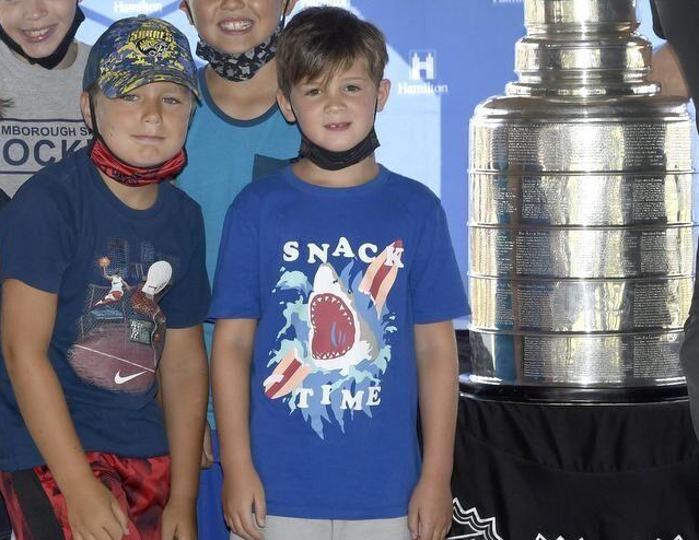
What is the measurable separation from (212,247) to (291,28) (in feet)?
1.30

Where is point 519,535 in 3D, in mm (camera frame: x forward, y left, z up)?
(2459, -288, -450)

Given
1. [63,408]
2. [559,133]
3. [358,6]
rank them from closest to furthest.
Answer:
[63,408]
[559,133]
[358,6]

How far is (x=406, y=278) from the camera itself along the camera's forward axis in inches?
84.2

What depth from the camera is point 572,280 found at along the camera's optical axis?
2476 millimetres

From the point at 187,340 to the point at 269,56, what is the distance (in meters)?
0.49

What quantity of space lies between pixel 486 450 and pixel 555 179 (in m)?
0.48

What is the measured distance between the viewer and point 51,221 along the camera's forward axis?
6.66 feet

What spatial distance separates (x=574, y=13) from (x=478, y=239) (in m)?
0.44

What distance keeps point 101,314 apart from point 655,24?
1.05m

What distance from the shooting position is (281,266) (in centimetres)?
211

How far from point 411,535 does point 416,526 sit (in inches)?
0.8

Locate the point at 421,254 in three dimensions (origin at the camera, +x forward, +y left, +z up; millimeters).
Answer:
(2143, -108, 24)

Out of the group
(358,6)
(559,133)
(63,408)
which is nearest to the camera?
(63,408)

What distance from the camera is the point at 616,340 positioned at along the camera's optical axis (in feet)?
8.17

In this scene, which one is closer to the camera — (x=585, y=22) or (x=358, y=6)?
(x=585, y=22)

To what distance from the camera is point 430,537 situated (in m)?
2.11

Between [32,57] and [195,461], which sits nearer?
[195,461]

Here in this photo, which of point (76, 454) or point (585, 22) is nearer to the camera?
point (76, 454)

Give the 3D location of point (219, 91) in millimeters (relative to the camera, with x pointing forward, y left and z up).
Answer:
(2354, 215, 296)

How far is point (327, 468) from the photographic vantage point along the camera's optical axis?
2.09 meters

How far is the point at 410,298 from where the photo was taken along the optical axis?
216 cm

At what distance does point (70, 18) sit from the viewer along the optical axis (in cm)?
255
